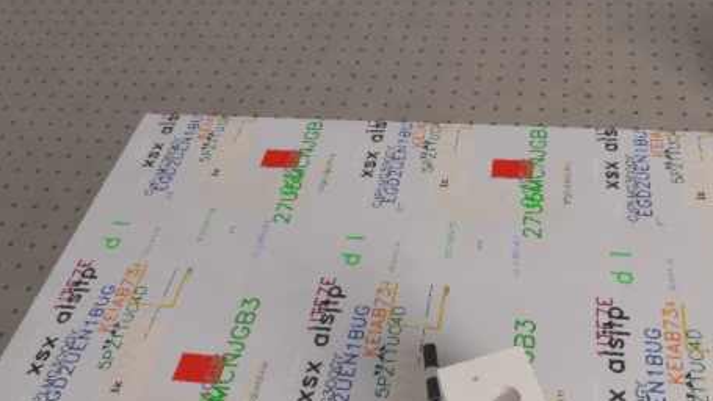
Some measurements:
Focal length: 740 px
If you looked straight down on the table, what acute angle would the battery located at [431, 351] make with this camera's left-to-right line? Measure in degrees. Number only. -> 88
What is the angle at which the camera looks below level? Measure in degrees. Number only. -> 48
